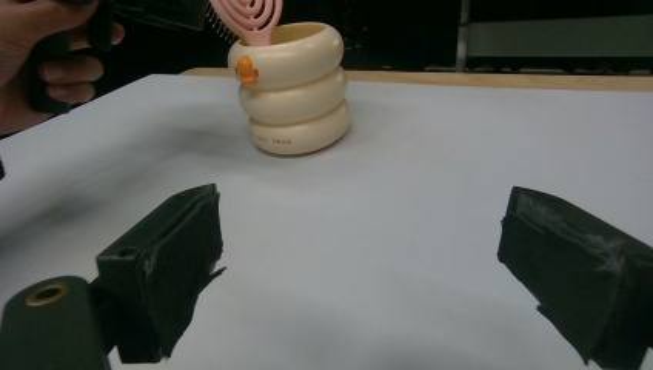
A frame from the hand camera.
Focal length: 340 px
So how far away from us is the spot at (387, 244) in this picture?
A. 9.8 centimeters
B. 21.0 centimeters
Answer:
B
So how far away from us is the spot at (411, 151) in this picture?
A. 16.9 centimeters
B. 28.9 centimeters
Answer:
B
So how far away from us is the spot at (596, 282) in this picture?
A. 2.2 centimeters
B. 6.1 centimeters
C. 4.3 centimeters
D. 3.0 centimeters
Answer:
B
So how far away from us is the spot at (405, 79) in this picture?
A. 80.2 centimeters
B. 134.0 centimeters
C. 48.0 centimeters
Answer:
C
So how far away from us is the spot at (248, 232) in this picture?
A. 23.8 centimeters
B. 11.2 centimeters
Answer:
A
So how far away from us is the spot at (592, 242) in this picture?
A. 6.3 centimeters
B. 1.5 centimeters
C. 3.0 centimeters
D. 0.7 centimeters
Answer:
A
